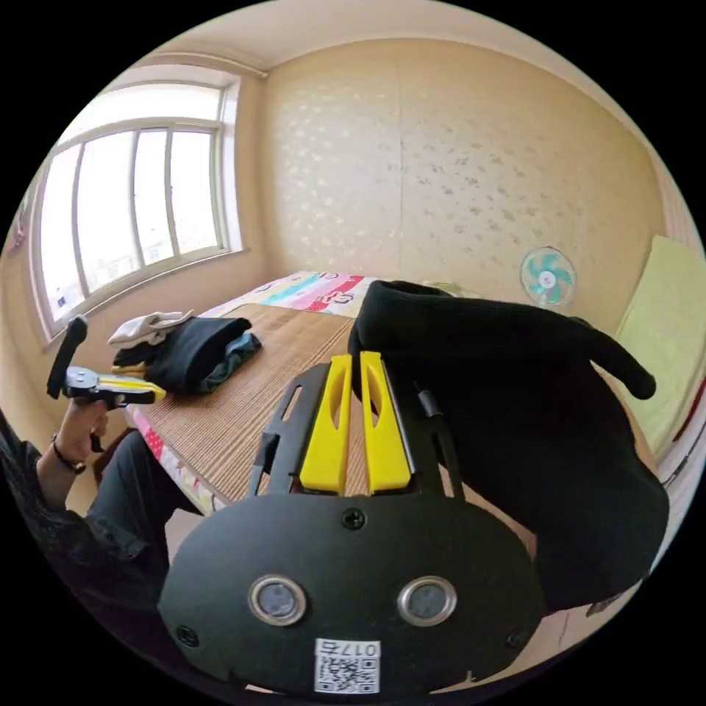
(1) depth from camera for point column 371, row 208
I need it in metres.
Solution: about 1.278 m
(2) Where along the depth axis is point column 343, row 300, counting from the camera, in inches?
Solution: about 44.9 in
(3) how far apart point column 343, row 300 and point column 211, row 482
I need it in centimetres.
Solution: about 103.0 cm
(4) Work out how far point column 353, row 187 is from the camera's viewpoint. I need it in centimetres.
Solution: about 122.0 cm
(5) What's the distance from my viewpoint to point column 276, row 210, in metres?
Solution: about 1.483 m
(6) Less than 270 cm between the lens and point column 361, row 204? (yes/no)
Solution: yes
